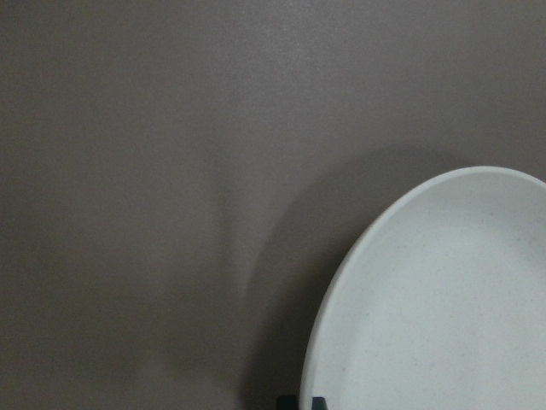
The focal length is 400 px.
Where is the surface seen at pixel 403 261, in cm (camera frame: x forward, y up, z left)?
(17.7, -2.4, -5.8)

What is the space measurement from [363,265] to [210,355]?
0.233ft

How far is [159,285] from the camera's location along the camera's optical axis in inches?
5.85

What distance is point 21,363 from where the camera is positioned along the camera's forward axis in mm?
131

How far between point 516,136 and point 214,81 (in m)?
0.178

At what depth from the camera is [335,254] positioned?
0.177 metres

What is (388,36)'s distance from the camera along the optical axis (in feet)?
0.655

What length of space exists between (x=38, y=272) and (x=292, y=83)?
0.125m

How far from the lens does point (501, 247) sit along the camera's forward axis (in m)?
0.202

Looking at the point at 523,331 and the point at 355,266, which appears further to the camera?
the point at 523,331

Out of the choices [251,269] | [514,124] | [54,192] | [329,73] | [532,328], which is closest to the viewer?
[54,192]

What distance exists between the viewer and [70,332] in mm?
137

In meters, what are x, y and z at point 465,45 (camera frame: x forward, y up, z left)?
(0.219, 0.090, -0.106)

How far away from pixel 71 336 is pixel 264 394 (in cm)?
7.6

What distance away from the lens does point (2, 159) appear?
133 millimetres

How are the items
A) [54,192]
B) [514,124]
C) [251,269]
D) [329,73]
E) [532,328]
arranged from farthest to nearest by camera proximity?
[514,124] > [532,328] > [329,73] > [251,269] > [54,192]

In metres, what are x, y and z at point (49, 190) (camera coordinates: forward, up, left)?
(0.137, 0.006, 0.078)

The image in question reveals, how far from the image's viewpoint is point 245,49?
0.557ft

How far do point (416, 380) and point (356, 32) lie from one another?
0.540ft

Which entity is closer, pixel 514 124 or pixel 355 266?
pixel 355 266

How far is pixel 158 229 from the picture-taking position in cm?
15.0

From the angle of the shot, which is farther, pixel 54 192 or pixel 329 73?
pixel 329 73

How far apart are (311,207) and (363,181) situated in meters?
0.030
